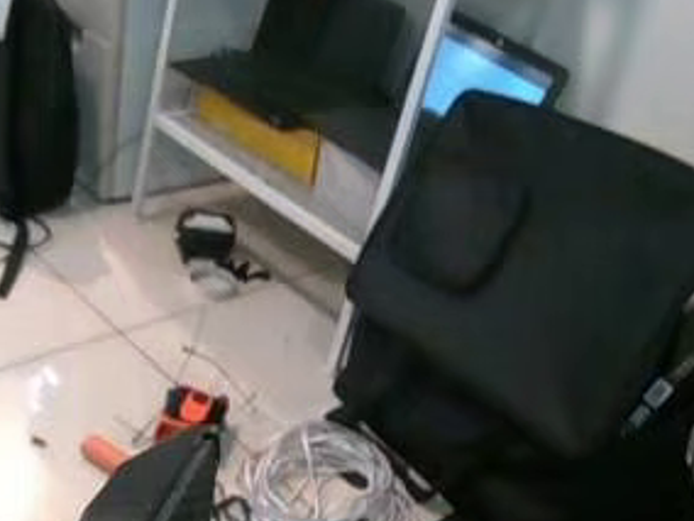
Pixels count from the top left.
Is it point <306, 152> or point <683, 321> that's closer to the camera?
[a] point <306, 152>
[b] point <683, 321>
[b] point <683, 321>
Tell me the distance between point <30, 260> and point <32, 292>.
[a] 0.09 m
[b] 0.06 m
[a] 0.09 m
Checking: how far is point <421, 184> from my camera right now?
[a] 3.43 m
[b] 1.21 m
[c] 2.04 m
[b] 1.21 m
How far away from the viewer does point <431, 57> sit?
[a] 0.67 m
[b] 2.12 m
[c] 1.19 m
[c] 1.19 m
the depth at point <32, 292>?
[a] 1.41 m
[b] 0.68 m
[a] 1.41 m
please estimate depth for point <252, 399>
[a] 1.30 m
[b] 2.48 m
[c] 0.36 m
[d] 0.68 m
[a] 1.30 m
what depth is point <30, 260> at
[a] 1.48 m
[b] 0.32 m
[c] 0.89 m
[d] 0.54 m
[a] 1.48 m
